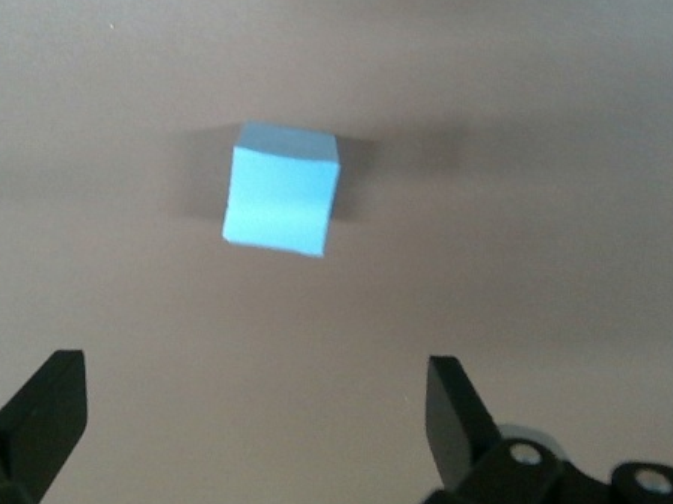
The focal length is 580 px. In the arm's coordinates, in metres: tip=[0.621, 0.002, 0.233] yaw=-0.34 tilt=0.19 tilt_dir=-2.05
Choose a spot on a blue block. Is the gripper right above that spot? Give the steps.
Blue block: pixel (283, 181)
Spot straight below the gripper: (283, 193)
Gap right in the image ≈ 0.000 m
Gap up in the image ≈ 0.008 m
Image right, in the arm's axes = (cos(yaw), sin(yaw)) = (cos(-0.34), sin(-0.34)) = (0.943, -0.333)
Image up, in the arm's axes = (-sin(yaw), cos(yaw)) = (0.333, 0.943)
Move = gap right * image right + gap up * image up = 0.000 * (0.943, -0.333) + 0.008 * (0.333, 0.943) = (0.003, 0.008) m
Goal = tip + move = (0.621, 0.002) + (0.003, 0.008) = (0.624, 0.010) m
Distance to move = sqrt(0.003^2 + 0.008^2) = 0.009 m
Lined up (within 0.02 m)? 0.009 < 0.02, so yes
